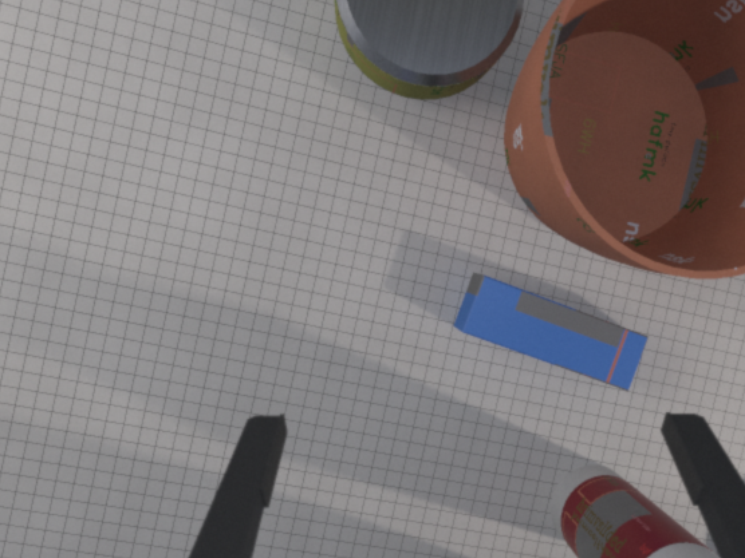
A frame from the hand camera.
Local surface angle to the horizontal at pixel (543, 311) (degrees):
0
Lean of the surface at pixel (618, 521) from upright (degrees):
0
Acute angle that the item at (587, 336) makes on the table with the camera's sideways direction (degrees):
20
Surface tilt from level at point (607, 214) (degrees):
0
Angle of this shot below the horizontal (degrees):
85
